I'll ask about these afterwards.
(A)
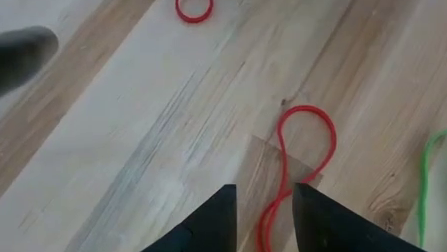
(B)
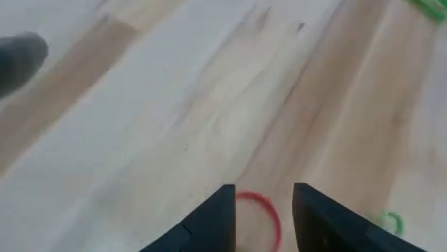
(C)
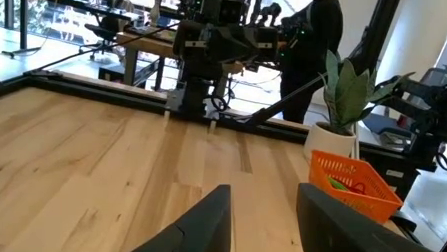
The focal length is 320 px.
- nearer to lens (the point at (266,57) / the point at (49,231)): point at (49,231)
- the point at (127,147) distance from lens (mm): 553
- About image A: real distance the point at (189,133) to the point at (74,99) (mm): 66
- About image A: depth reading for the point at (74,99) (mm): 177
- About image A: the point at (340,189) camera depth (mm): 154
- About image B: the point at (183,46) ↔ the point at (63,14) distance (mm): 78
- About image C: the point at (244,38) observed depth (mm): 553
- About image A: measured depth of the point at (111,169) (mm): 164
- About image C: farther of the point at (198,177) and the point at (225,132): point at (225,132)
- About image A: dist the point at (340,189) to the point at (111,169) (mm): 114
